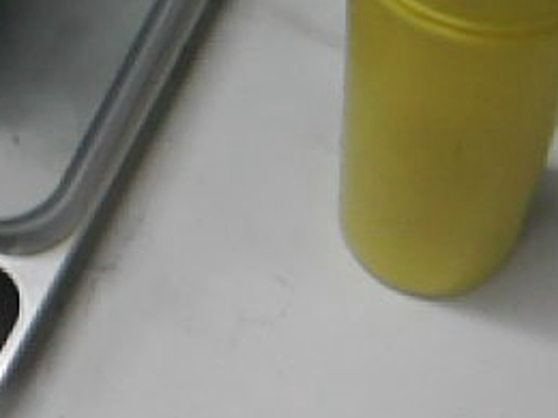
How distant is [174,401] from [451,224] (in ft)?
0.349

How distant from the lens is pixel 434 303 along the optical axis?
0.354 meters

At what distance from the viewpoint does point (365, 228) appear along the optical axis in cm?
33.6

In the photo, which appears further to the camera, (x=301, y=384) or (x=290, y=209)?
(x=290, y=209)

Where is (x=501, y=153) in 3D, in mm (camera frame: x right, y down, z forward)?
(58, -15, 272)

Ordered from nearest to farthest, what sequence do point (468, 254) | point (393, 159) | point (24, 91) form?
point (393, 159), point (468, 254), point (24, 91)

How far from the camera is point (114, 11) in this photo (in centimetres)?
36.8

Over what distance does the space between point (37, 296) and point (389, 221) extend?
11.2cm

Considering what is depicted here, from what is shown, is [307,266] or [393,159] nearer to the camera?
[393,159]

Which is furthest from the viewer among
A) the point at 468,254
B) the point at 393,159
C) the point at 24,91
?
the point at 24,91

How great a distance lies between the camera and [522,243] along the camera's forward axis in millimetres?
363

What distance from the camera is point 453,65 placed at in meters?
0.238

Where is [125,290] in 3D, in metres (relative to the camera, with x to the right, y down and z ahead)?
(-0.051, 0.027, 0.358)

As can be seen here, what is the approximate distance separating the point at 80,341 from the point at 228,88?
0.110 metres

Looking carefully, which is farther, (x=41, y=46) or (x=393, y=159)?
(x=41, y=46)

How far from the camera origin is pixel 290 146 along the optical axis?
1.262 feet

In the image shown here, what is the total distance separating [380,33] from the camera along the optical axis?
245 millimetres

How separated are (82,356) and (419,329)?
11.0 cm

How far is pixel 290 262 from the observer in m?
0.362

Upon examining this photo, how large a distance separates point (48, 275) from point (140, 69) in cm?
7.6

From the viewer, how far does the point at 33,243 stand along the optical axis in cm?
33.9

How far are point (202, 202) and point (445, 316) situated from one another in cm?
9.4

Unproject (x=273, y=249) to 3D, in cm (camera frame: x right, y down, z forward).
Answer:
(-0.2, 1.4, 36.5)
